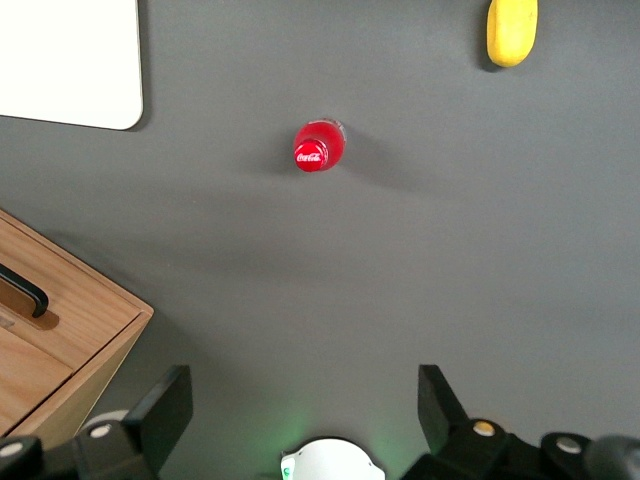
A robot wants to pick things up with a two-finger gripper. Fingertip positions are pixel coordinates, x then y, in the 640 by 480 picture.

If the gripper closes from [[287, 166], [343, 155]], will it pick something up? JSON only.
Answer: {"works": true}

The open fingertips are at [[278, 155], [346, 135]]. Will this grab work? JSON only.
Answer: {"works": true}

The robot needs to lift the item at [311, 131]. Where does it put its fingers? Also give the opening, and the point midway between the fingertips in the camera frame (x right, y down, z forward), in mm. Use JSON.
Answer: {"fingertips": [[292, 127], [338, 163]], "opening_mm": 53, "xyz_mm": [-8, -88, 354]}

